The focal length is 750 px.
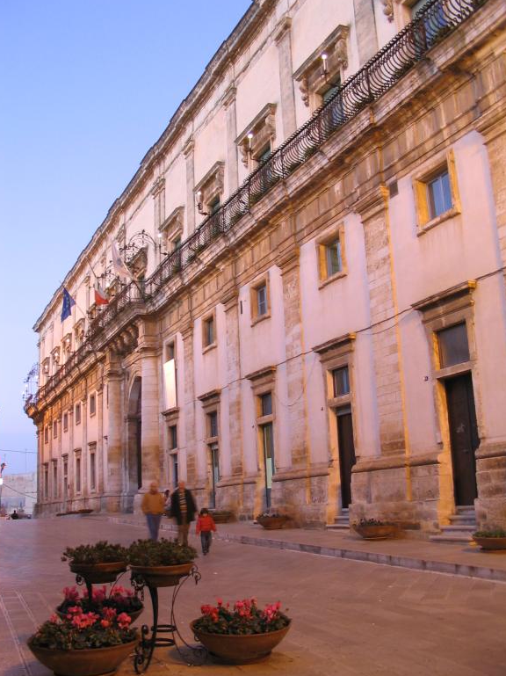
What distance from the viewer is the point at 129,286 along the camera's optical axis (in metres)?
32.5

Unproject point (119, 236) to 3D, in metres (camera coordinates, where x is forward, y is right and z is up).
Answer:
(37.97, -6.74, 5.16)

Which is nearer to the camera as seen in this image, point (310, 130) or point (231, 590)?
point (231, 590)

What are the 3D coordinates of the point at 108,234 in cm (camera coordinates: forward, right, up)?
(4020, -774, 555)

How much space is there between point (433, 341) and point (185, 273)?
46.4 ft

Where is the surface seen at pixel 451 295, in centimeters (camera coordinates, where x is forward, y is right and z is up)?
(1416, 376, 80)

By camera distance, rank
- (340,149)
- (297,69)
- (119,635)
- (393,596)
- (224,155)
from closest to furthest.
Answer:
(119,635)
(393,596)
(340,149)
(297,69)
(224,155)

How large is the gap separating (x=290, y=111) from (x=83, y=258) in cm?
2620

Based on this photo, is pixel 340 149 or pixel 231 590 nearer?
pixel 231 590

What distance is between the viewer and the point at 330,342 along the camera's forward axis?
58.9ft

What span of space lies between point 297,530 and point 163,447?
488 inches

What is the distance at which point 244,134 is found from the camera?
2408cm

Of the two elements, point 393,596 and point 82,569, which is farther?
point 393,596

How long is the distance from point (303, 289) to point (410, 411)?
217 inches

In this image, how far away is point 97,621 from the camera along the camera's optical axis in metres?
5.35

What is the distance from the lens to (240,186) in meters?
24.1

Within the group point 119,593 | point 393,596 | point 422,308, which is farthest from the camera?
point 422,308

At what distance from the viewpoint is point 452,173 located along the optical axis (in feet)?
47.6

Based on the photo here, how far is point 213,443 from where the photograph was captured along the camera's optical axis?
25.3 m

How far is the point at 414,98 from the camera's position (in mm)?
15421

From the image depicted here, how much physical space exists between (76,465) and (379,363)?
1245 inches

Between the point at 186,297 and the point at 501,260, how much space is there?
16.4 m

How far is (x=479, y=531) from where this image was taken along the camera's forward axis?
12.0 meters
